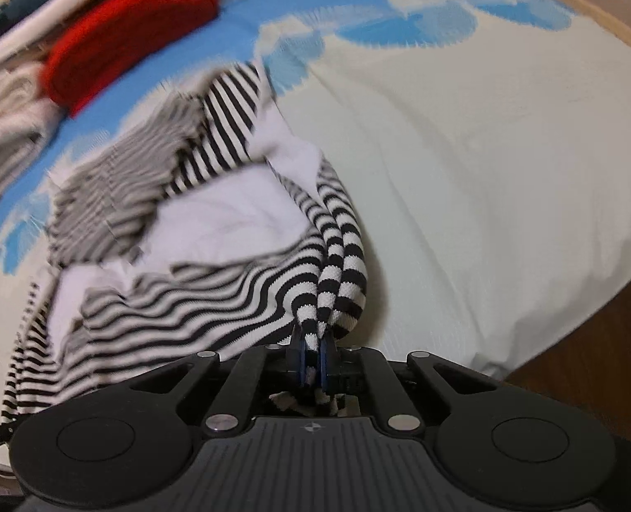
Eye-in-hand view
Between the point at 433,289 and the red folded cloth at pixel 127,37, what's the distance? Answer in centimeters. 97.0
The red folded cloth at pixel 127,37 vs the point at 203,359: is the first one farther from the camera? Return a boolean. true
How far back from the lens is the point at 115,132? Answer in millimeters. 495
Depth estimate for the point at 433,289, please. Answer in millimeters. 212
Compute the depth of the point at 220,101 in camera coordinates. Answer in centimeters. 35.8
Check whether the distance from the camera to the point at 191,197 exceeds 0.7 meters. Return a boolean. false
